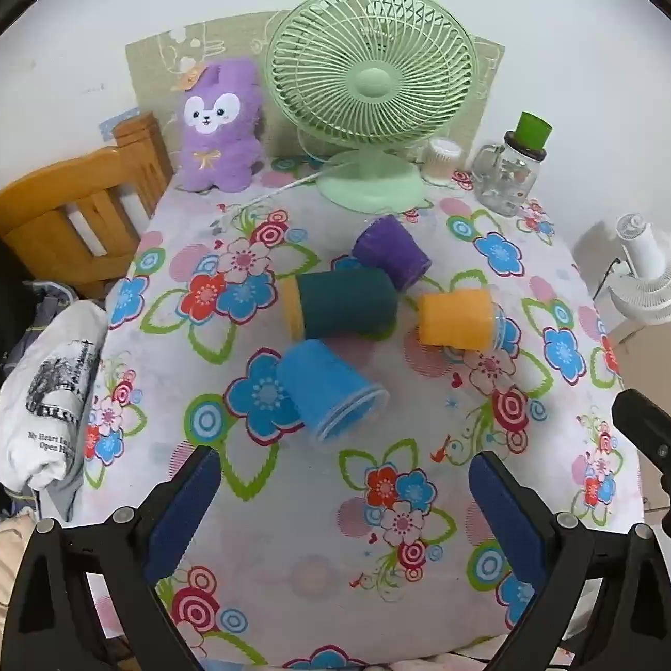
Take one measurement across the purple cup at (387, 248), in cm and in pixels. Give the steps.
True size: about 8.0 cm
Opposite edges: (366, 228), (418, 279)
Size in the image = sqrt((418 - 366)^2 + (279 - 228)^2) = 73 px
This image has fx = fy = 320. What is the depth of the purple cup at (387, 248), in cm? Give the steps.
Depth = focal length * true size / size in the image = 320 * 8.0 / 73 = 35.1 cm
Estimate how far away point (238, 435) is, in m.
0.288
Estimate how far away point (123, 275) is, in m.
0.626
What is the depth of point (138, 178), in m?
0.420
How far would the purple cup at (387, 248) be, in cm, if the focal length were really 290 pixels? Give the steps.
Depth = focal length * true size / size in the image = 290 * 8.0 / 73 = 31.8 cm
